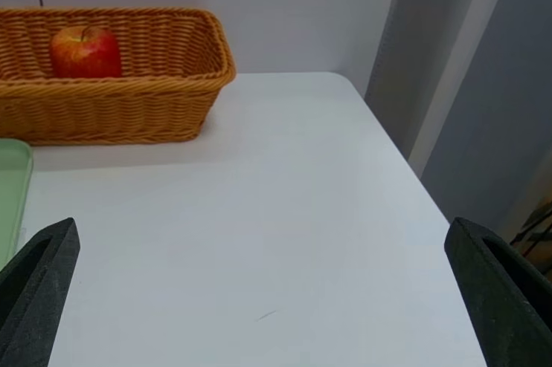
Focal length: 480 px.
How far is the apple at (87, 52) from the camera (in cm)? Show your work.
True size ≈ 7.3 cm
Edges: (50, 52), (119, 52)
Size in the image = 119 - 50 = 69 px
Depth = focal length × true size / size in the image = 480 × 7.3 / 69 = 50.8 cm
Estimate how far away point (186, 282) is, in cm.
39.9
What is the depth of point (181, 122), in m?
0.508
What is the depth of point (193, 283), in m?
0.399
